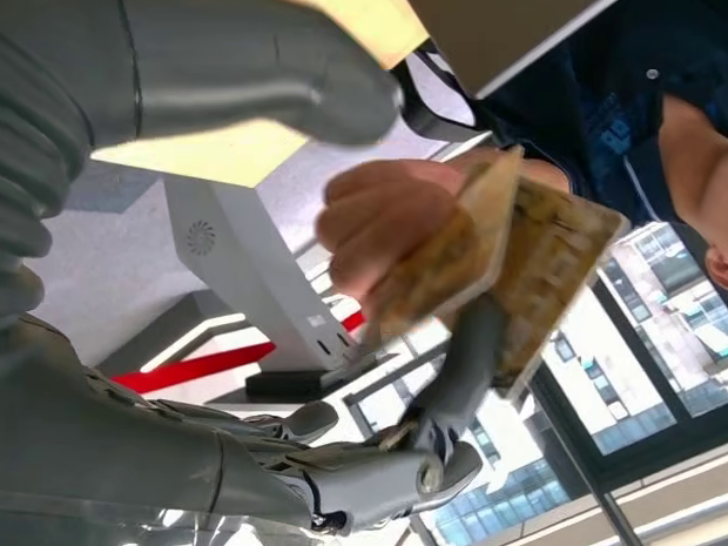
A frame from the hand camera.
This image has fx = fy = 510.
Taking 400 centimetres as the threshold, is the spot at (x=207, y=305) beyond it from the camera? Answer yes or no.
no

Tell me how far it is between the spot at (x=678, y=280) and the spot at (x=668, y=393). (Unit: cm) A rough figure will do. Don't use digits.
sixty-two centimetres

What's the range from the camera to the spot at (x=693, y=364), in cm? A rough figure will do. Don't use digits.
two hundred sixty centimetres

